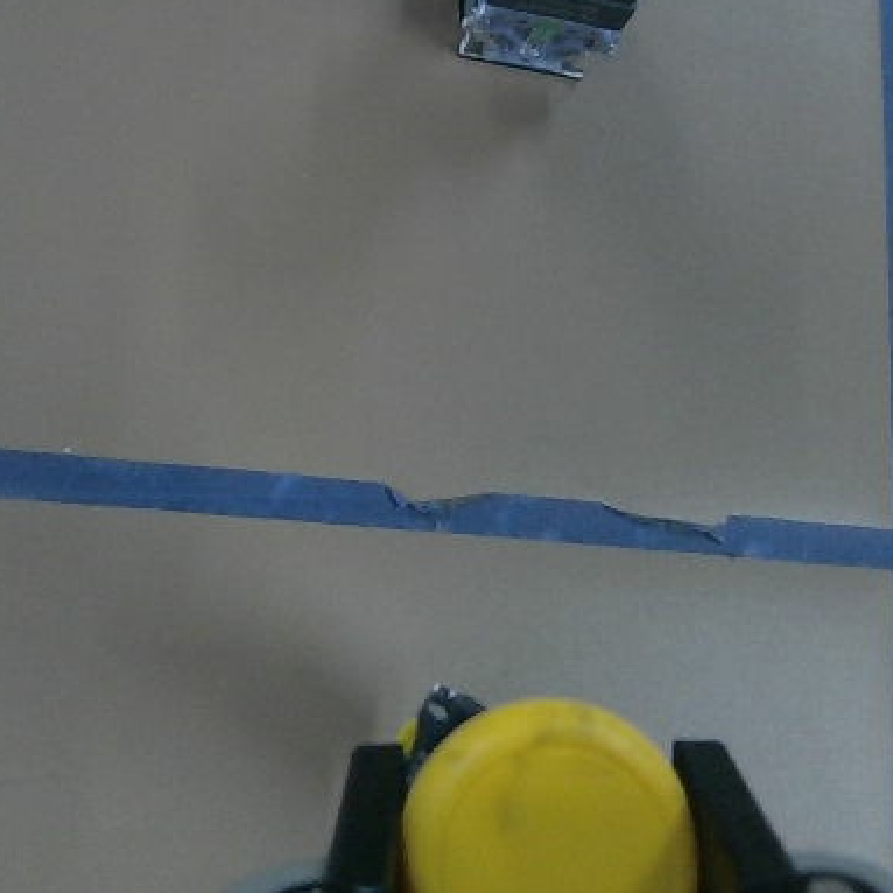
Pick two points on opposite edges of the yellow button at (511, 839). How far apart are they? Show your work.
Real size: about 3.7 cm
Edge pixels: (404, 839), (693, 839)
Apparent size = 693 - 404 = 289 px
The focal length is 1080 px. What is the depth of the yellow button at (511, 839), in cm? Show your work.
Distance = focal length * real size / apparent size = 1080 * 3.7 / 289 = 13.8 cm
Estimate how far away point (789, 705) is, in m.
0.256
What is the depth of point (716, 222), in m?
0.269
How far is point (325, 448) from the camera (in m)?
0.237
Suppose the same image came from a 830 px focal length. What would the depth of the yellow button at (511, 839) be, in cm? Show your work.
Distance = focal length * real size / apparent size = 830 * 3.7 / 289 = 10.6 cm
